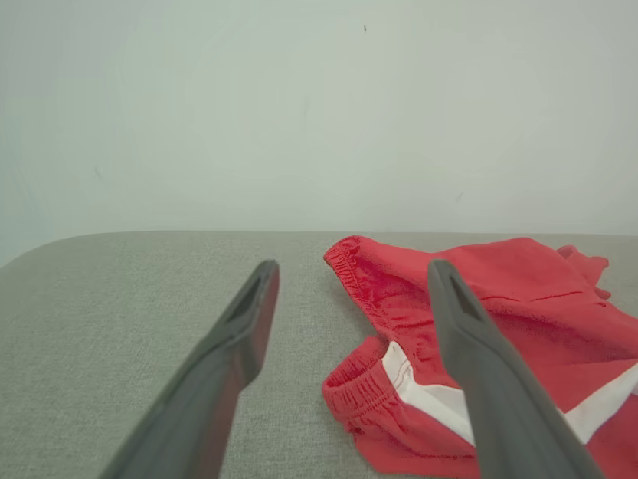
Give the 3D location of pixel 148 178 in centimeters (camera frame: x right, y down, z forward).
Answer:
(-26.4, -9.4, 60.8)

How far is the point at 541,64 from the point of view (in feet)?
1.783

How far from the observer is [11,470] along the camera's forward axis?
0.649 ft

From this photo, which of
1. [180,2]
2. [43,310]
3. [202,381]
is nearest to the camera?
[202,381]

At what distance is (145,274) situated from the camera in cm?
36.5

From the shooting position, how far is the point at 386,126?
58.1cm

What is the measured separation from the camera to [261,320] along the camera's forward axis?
0.299 feet

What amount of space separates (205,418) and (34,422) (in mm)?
230

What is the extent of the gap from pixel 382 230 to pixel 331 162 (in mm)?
149

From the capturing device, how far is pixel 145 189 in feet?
2.015

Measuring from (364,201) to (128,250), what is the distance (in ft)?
1.188

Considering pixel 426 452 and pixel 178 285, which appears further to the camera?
pixel 178 285

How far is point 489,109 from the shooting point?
1.873 feet

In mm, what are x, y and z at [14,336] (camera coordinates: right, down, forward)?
(-236, 75, 294)

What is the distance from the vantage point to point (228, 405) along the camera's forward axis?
7.6 cm

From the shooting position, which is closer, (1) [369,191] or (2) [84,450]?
(2) [84,450]

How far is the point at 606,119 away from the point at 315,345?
2.073 feet

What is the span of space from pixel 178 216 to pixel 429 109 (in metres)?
0.436

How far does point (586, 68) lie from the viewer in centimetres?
54.5

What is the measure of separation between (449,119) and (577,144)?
0.759 ft

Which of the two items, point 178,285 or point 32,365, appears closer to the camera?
point 32,365

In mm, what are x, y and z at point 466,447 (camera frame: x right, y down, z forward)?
(75, 106, 176)

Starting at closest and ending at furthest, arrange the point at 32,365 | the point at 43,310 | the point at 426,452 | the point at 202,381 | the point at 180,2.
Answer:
the point at 202,381 → the point at 426,452 → the point at 32,365 → the point at 43,310 → the point at 180,2
